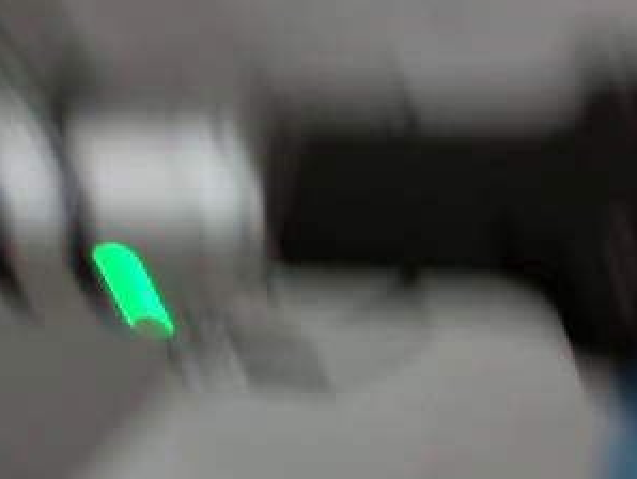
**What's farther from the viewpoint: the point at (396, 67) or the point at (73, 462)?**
the point at (73, 462)

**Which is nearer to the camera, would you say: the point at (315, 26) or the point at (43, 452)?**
the point at (315, 26)

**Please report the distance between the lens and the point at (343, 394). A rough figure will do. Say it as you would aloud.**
six hundred sixty-six millimetres

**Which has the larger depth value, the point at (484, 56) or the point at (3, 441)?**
the point at (3, 441)

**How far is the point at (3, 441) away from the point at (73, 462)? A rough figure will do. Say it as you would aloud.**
seventy-eight millimetres

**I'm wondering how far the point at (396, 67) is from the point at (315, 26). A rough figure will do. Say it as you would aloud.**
sixty-seven millimetres

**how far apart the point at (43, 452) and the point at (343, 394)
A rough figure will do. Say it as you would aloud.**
seven hundred twenty-eight millimetres

